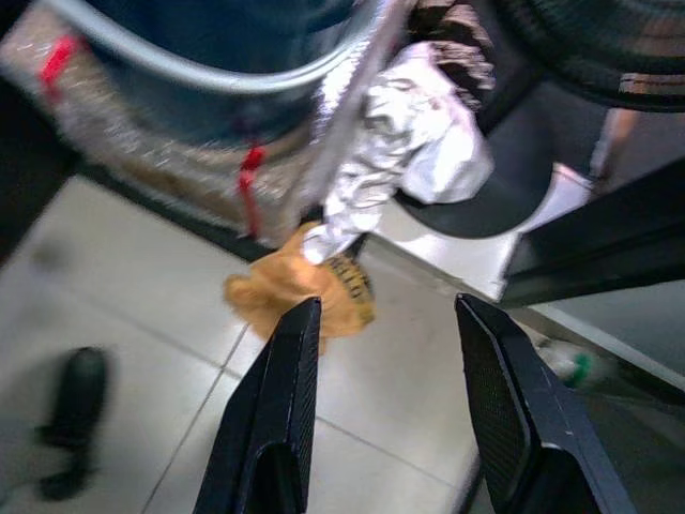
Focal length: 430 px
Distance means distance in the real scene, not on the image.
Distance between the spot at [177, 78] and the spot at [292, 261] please roughly 0.395 metres
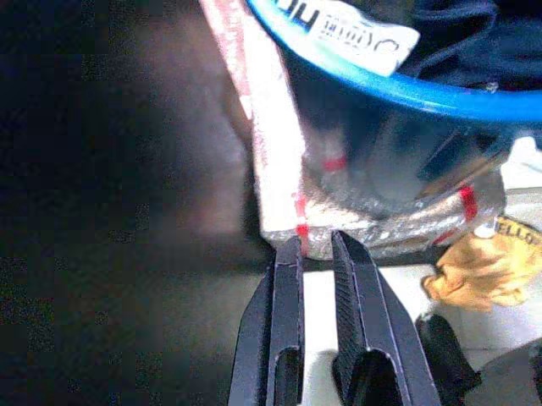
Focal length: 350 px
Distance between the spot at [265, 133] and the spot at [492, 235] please roughly 0.429 metres
